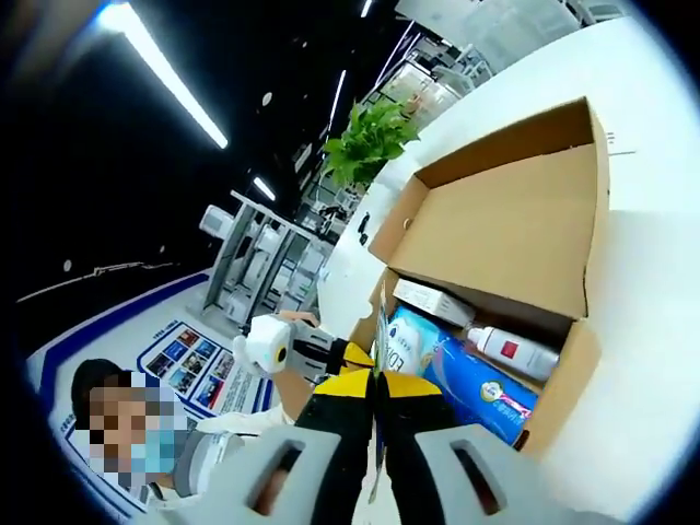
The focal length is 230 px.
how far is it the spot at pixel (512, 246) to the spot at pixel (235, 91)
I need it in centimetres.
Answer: Roughly 306.9 cm.
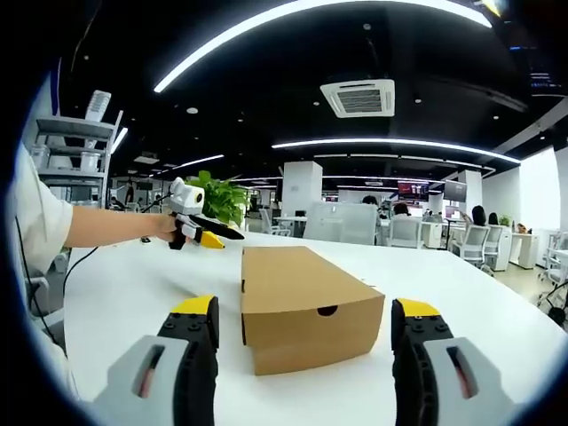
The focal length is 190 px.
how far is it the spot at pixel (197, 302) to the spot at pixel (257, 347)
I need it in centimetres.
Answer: Roughly 9.8 cm.
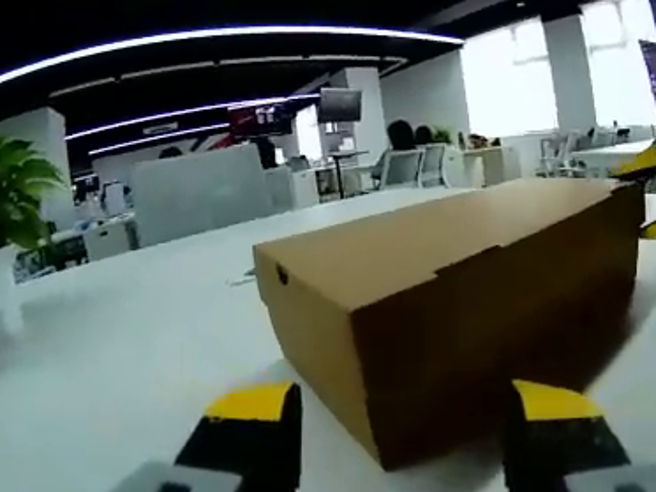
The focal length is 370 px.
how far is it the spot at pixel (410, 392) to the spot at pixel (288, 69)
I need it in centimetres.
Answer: Roughly 641.5 cm.
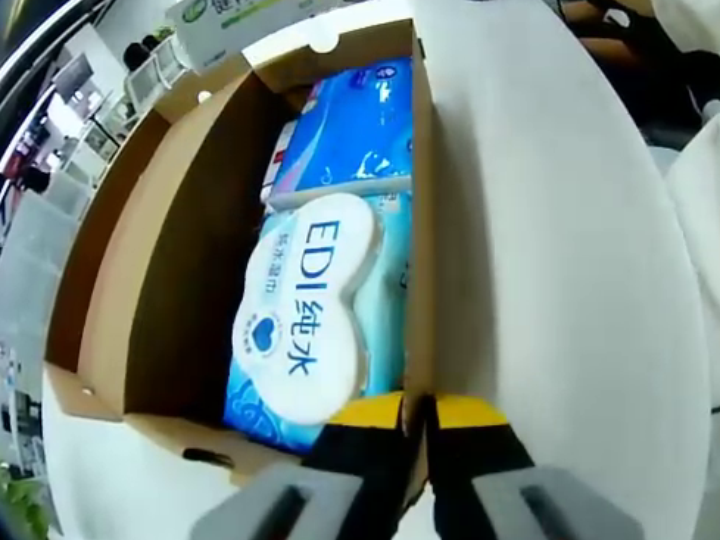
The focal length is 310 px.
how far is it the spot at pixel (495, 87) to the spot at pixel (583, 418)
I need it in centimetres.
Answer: Roughly 28.7 cm.
